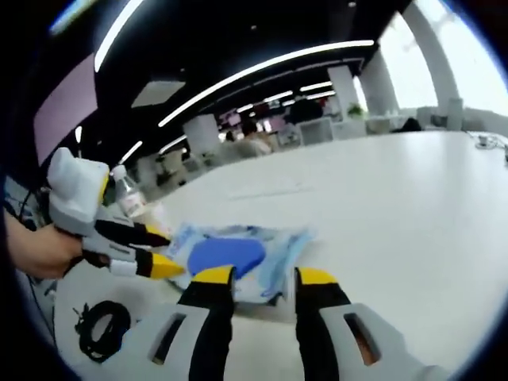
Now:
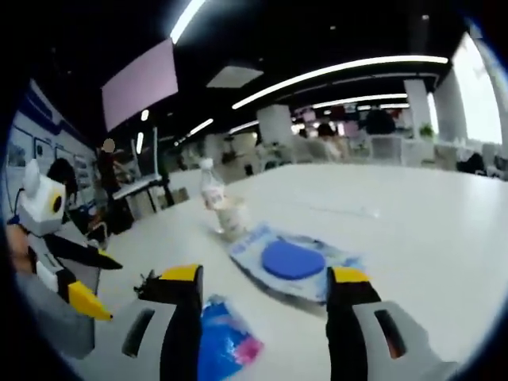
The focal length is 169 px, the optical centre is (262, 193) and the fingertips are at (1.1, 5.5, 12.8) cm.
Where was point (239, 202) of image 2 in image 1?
[156, 206]
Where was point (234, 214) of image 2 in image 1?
[151, 220]
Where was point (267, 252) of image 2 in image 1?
[194, 255]
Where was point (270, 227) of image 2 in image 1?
[194, 226]
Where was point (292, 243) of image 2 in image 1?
[222, 237]
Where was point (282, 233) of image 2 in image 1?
[209, 230]
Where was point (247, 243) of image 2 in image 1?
[172, 252]
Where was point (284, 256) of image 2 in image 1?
[214, 255]
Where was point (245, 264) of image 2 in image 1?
[172, 277]
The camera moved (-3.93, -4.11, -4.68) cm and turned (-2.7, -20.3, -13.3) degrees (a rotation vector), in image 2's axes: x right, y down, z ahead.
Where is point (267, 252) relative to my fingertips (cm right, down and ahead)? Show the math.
Match in image 1: (194, 255)
Lens distortion: too large to triangulate
Depth ≈ 27.3 cm
Right of the camera ≈ 1.0 cm
Down from the camera ≈ 9.8 cm
Offset = (right, down, depth) - fingertips = (1.0, 9.8, 27.3) - (1.1, 5.5, 12.8) = (-0.1, 4.3, 14.5) cm
Between the fingers? no
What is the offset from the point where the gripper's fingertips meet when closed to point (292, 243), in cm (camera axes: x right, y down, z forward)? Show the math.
Match in image 1: (222, 237)
Lens distortion: too large to triangulate
Depth ≈ 29.1 cm
Right of the camera ≈ 5.5 cm
Down from the camera ≈ 8.9 cm
Offset = (right, down, depth) - fingertips = (5.5, 8.9, 29.1) - (1.1, 5.5, 12.8) = (4.4, 3.4, 16.3) cm
Between the fingers? no
